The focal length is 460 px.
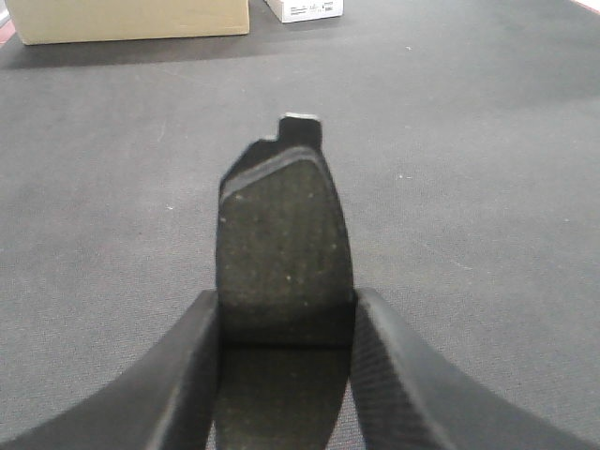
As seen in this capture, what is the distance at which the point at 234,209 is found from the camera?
11.2 centimetres

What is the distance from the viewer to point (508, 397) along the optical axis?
32.9cm

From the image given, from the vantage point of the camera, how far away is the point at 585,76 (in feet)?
2.568

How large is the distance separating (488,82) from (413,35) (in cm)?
24.2

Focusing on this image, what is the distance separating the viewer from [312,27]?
1003 millimetres

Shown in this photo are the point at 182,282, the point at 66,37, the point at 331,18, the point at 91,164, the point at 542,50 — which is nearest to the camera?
the point at 182,282

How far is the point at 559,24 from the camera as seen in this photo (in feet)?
3.188

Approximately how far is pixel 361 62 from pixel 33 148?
56.1 cm

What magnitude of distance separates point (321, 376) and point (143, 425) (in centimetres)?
6.1

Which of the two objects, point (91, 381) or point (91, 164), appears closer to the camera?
point (91, 381)

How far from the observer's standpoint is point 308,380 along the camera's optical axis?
118mm

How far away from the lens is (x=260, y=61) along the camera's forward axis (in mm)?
871

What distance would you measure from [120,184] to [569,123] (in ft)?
2.034

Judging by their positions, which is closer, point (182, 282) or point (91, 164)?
point (182, 282)

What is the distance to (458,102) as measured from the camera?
2.367ft

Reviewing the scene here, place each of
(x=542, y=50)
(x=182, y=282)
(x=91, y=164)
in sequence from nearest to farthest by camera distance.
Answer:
(x=182, y=282) → (x=91, y=164) → (x=542, y=50)

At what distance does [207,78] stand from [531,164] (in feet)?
1.743

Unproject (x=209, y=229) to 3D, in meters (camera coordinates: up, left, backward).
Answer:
(-0.028, 0.087, -0.506)

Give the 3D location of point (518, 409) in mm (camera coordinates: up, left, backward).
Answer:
(-31, -34, -70)

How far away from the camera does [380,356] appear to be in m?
0.094

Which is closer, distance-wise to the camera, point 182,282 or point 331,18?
point 182,282

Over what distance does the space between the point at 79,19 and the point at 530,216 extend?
88.3 cm

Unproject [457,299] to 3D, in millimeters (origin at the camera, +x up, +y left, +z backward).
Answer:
(-87, -153, -425)
